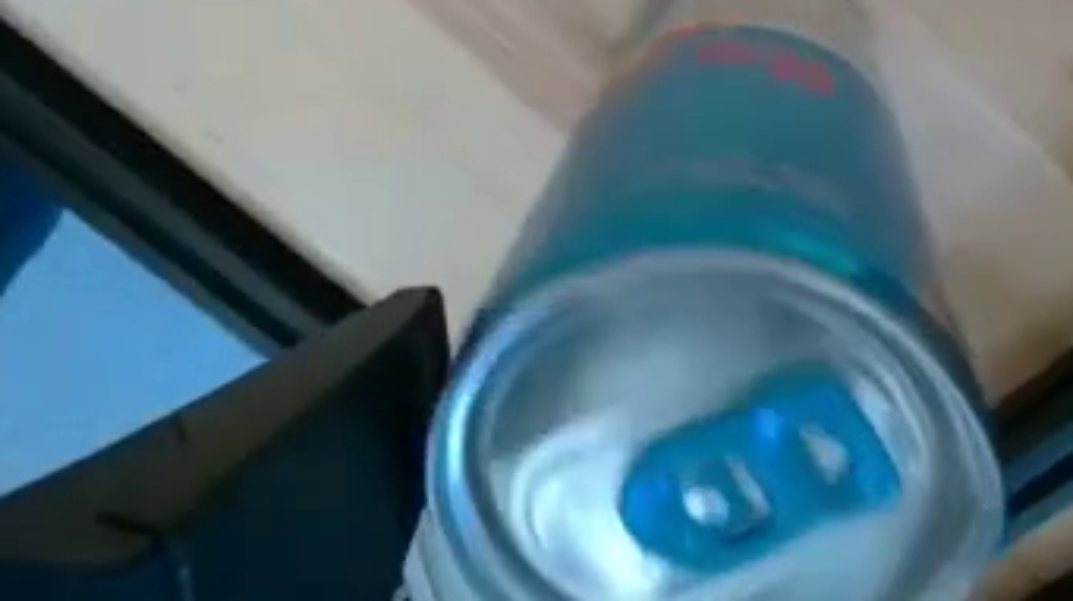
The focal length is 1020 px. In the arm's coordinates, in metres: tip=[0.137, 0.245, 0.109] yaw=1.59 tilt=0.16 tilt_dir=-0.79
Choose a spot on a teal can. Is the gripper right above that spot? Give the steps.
Teal can: at (731, 376)
Where the gripper would land: (790, 343)
Error right in the picture ~ -0.005 m
Error up in the picture ~ 0.012 m (measured parallel to the ground, though from here the point appears below the landing spot)
Picture right, in the arm's axes = (cos(yaw), sin(yaw)) = (cos(1.59), sin(1.59)) = (-0.019, 1.000)
Picture up, in the arm's axes = (-sin(yaw), cos(yaw)) = (-1.000, -0.019)
Move = error right * picture right + error up * picture up = -0.005 * (-0.019, 1.000) + 0.012 * (-1.000, -0.019) = (-0.012, -0.005) m
Target = tip + move = (0.137, 0.245) + (-0.012, -0.005) = (0.125, 0.240) m
Distance to move = sqrt((-0.012)**2 + (-0.005)**2) = 0.013 m
Lined up (within 0.02 m)? 0.013 < 0.02, so yes
